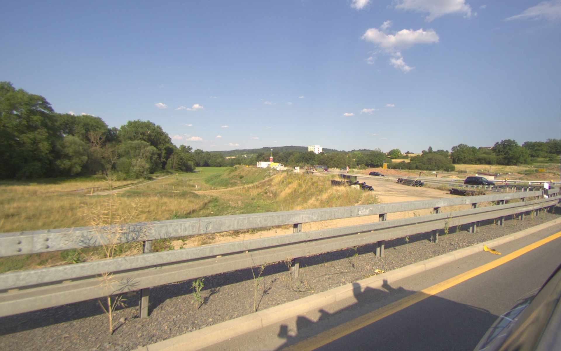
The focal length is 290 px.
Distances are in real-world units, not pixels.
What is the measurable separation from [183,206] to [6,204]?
102 feet

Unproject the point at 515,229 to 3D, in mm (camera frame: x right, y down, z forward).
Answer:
(6301, 1447, 7662)

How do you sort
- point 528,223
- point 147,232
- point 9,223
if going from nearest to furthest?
point 528,223
point 147,232
point 9,223

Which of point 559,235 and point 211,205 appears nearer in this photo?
point 559,235

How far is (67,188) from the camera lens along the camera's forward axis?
3126 inches

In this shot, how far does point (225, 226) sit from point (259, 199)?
1314 inches

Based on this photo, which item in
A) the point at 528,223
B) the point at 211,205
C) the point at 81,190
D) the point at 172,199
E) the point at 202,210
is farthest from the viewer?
the point at 81,190

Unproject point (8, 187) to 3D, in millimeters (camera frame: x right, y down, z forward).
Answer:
(-69580, 3856, 75160)

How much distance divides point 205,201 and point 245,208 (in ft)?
31.3

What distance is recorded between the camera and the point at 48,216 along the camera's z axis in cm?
4384

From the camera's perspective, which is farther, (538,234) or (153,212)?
(153,212)

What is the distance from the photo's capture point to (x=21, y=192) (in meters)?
69.6

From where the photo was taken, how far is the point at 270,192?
71.2m

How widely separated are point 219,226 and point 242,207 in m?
25.4

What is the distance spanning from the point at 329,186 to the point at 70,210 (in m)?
43.4

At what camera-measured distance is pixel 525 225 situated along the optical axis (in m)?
8.10

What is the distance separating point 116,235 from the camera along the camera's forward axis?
27.0m

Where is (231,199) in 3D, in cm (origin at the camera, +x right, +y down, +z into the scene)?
(-1073, 628, 6833)

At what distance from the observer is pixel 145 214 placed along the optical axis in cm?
4438

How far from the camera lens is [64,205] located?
172 feet

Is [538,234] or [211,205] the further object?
[211,205]

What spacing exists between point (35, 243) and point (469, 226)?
29549mm

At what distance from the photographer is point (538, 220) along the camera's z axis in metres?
9.05
